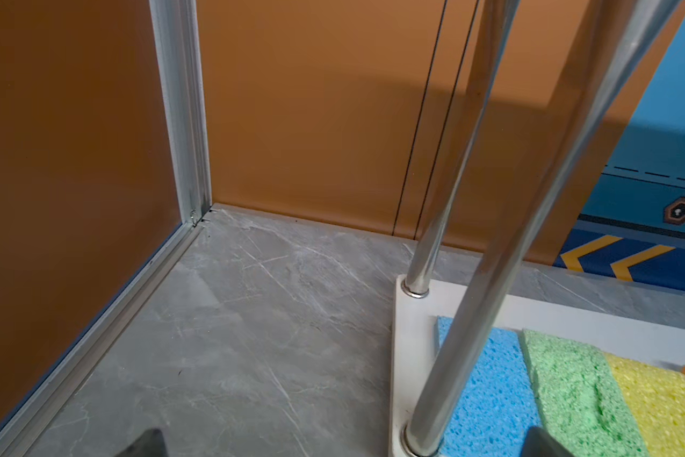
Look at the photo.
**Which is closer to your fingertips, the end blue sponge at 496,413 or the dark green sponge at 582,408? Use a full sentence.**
Relative to the fingertips, the closer of the end blue sponge at 496,413 and the dark green sponge at 582,408 is the end blue sponge.

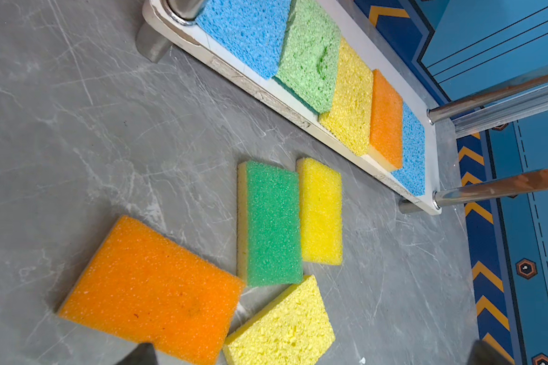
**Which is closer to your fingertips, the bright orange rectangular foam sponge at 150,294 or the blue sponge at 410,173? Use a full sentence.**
Relative to the fingertips, the closer of the bright orange rectangular foam sponge at 150,294 and the blue sponge at 410,173 is the bright orange rectangular foam sponge.

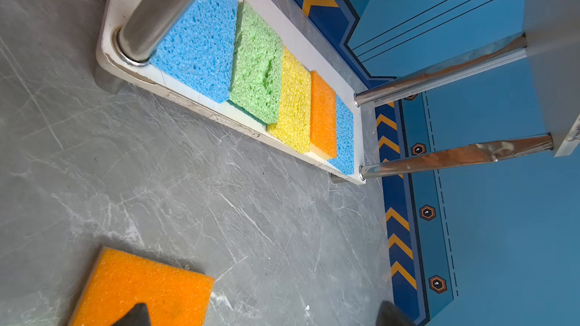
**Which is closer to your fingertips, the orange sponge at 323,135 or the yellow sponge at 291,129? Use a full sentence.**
Relative to the fingertips, the closer of the orange sponge at 323,135 and the yellow sponge at 291,129 is the yellow sponge.

